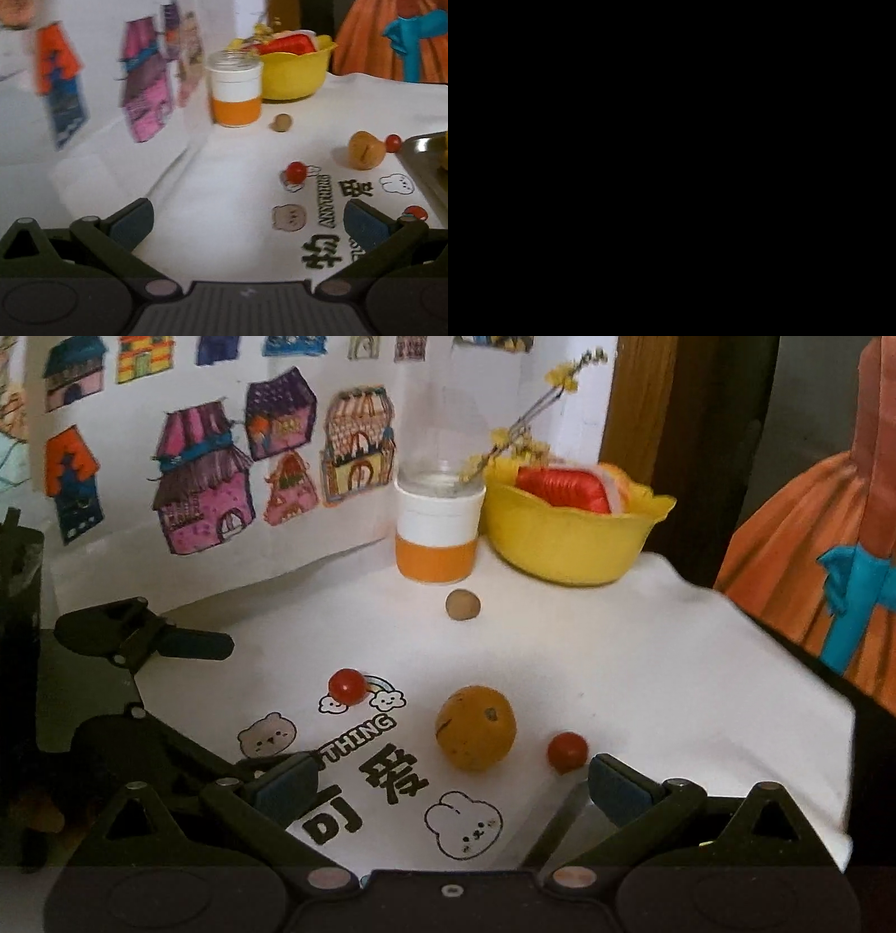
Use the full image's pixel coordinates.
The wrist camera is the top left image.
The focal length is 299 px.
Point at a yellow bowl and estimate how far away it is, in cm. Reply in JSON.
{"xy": [295, 74], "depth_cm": 49.3}
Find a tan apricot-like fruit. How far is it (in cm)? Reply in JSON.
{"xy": [366, 155], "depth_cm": 31.3}
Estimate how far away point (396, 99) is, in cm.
52.7
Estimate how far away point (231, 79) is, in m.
0.425
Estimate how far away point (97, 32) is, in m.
0.193
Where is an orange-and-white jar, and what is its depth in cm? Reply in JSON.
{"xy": [235, 95], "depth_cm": 43.8}
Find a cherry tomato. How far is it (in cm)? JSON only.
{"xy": [392, 142], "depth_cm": 35.6}
